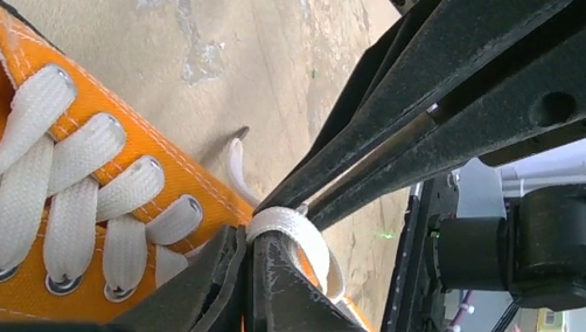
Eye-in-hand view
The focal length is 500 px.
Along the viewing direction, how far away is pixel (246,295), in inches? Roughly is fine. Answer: 5 in
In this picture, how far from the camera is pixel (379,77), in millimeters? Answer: 148 mm
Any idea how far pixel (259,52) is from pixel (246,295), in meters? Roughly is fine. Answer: 0.18 m
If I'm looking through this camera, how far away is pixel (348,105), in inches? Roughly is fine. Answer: 6 in
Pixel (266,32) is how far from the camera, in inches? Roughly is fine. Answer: 11 in
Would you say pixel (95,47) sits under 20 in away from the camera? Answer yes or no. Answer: yes
